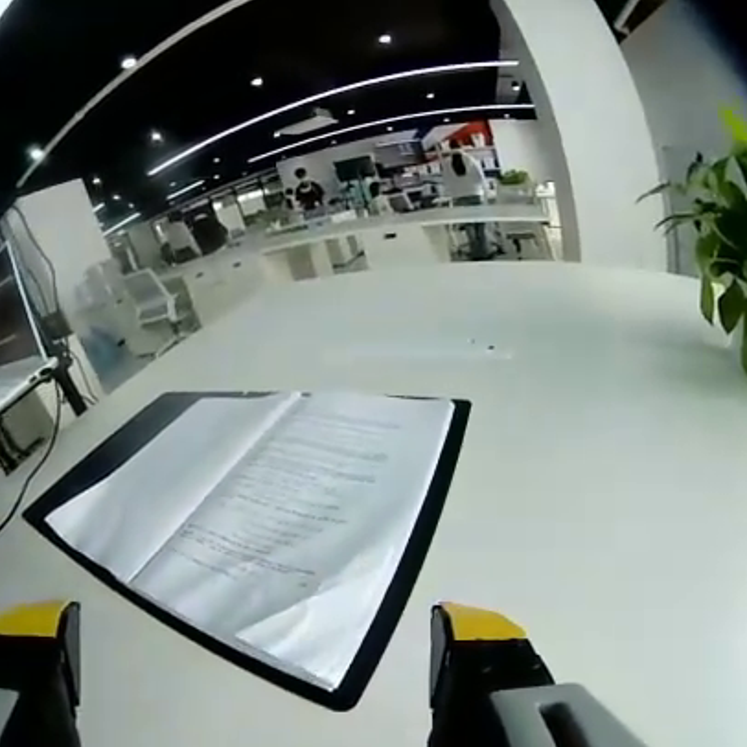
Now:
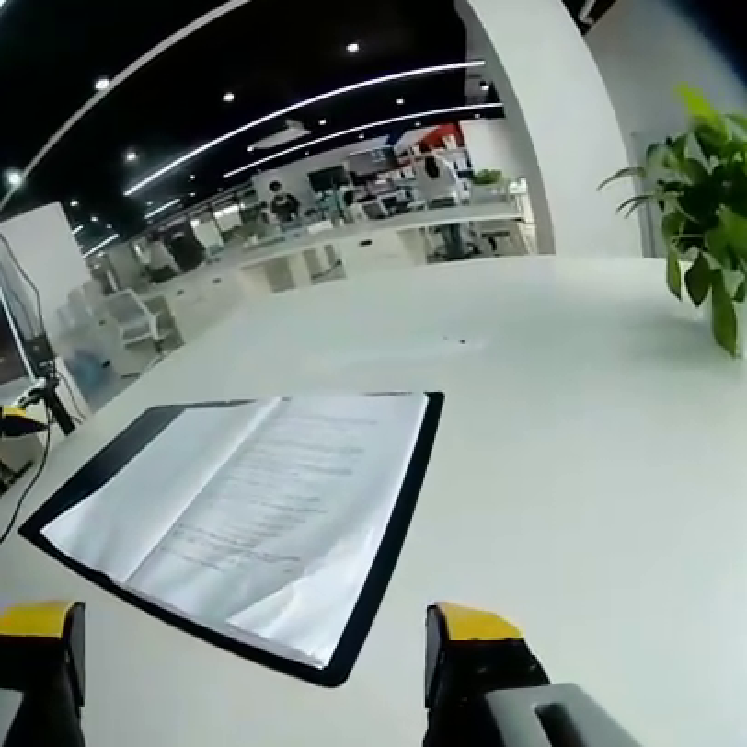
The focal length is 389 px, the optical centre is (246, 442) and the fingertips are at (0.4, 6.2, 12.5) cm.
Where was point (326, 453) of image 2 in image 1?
[347, 457]
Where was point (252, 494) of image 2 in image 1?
[267, 496]
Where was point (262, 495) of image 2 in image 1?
[277, 498]
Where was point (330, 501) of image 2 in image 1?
[350, 510]
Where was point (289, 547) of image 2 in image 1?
[305, 558]
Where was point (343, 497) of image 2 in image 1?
[363, 507]
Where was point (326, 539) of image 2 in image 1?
[344, 553]
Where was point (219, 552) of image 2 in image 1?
[231, 558]
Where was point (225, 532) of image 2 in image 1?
[237, 536]
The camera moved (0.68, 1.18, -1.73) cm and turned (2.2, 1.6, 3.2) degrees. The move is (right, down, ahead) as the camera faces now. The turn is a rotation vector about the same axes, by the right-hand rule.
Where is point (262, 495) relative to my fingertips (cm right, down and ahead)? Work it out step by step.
Match in image 1: (277, 498)
Lens distortion: small
Without the rotation = (277, 498) rotated by (-2.2, -1.6, -3.2) degrees = (270, 512)
Disparity in y = 512 − 495 = 17 px
Pixels from centre = 512 − 442 = 70 px
Depth = (focal length × move down − pixels from centre × move ahead) ÷ disparity = (389 × 1.18 − 70 × (-1.73)) ÷ 17 = (459.02 − (-121.1)) ÷ 17 = 580.12 ÷ 17 = 34.1 cm
Right of the camera = (x − centre x) × depth ÷ focal length = (262 − 246) × 34.1 ÷ 389 = 1.4 cm
Down from the camera = (y − centre y) × depth ÷ focal length = (495 − 442) × 34.1 ÷ 389 = 4.6 cm
Offset = (right, down, depth) − fingertips = (1.4, 4.6, 34.1) − (0.4, 6.2, 12.5) = (1.0, -1.6, 21.6) cm
If I closed now, would that point be between the fingertips? no
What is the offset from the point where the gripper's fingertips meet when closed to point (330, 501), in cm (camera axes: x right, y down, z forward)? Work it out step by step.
Match in image 1: (350, 510)
Lens distortion: too large to triangulate
Depth ≈ 30.4 cm
Right of the camera ≈ 6.7 cm
Down from the camera ≈ 4.7 cm
Offset = (right, down, depth) − fingertips = (6.7, 4.7, 30.4) − (0.4, 6.2, 12.5) = (6.3, -1.5, 17.9) cm
If I closed now, would that point be between the fingertips? no
